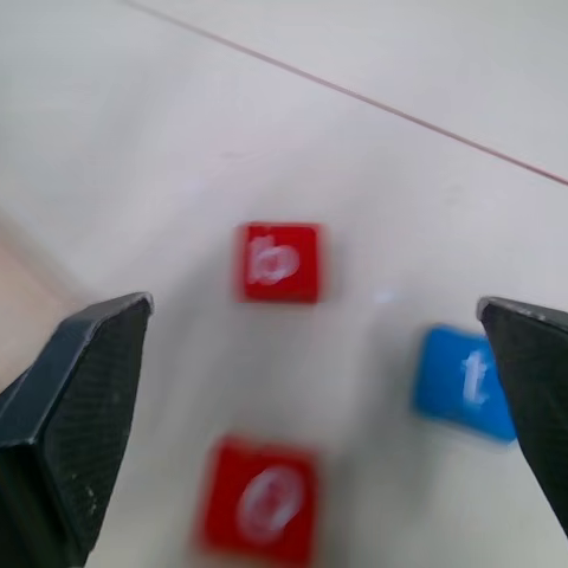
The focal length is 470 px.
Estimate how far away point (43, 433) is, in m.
0.06
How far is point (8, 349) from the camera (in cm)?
15.2
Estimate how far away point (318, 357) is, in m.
0.15
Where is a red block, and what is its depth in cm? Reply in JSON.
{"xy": [259, 515], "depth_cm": 11.4}
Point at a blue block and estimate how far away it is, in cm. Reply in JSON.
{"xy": [459, 389], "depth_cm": 13.2}
